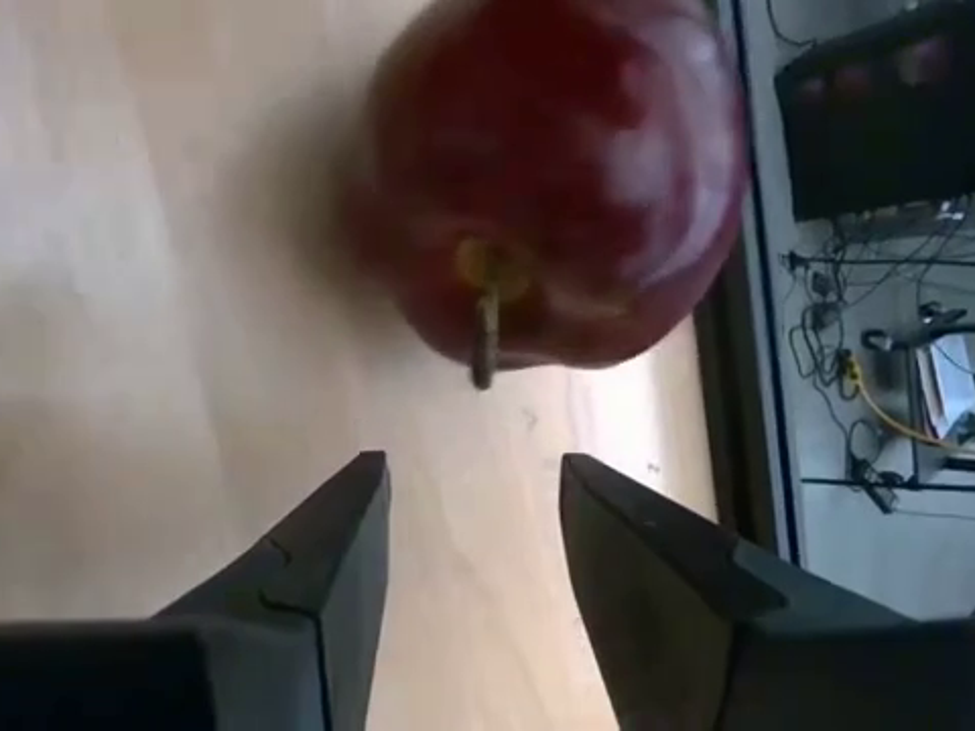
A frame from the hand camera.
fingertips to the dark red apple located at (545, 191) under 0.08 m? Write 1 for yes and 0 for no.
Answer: 1
